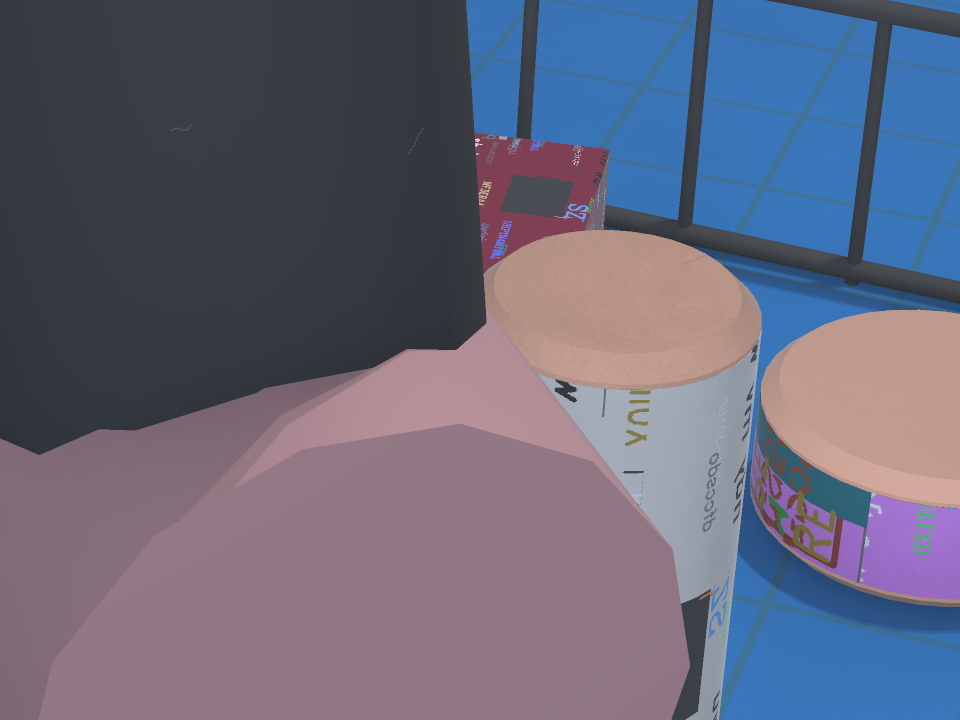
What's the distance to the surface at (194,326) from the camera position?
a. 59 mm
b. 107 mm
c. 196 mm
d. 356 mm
d

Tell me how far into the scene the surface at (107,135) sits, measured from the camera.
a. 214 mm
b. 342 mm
b

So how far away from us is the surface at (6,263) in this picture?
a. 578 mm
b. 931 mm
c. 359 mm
c

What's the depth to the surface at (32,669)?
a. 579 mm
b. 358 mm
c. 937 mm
b

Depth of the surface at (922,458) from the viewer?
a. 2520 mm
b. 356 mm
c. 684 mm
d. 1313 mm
c

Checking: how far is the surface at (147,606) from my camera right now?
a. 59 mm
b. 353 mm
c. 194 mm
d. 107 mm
b

